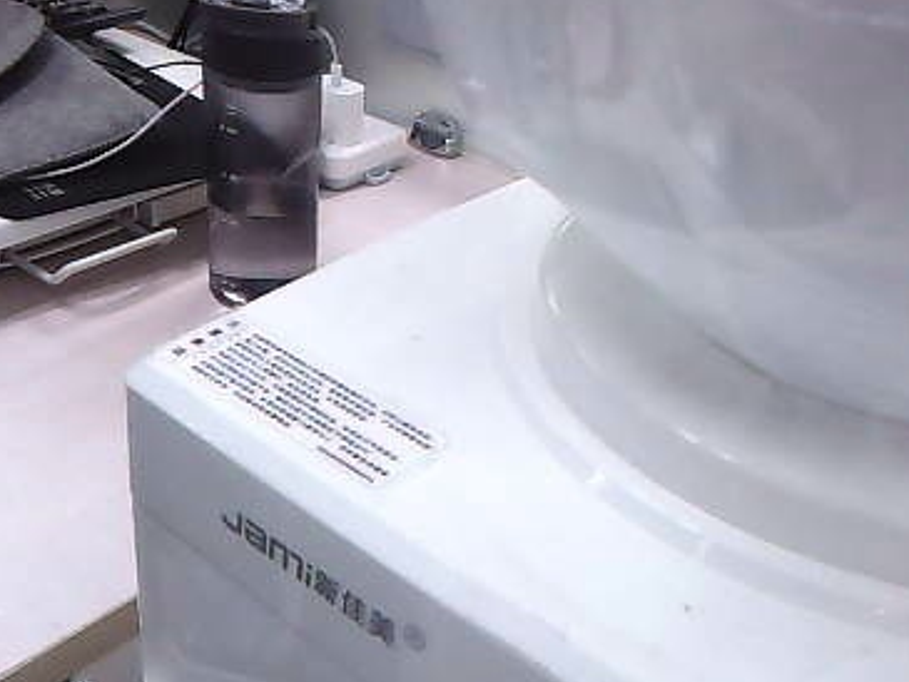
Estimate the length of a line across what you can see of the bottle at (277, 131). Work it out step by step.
Actual span ≈ 6.5 cm
Endpoints: (211, 134), (320, 130)
Span in the image = √((320 − 211)² + (134 − 130)²) = 109 px
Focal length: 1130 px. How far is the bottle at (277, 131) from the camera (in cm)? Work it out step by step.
Distance = focal length × actual span / span in the image = 1130 × 6.5 / 109 = 67.4 cm
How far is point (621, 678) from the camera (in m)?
0.225
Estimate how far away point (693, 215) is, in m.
0.213
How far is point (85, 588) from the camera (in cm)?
51.9
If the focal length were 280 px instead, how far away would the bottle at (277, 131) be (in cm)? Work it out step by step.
Distance = focal length × actual span / span in the image = 280 × 6.5 / 109 = 16.7 cm
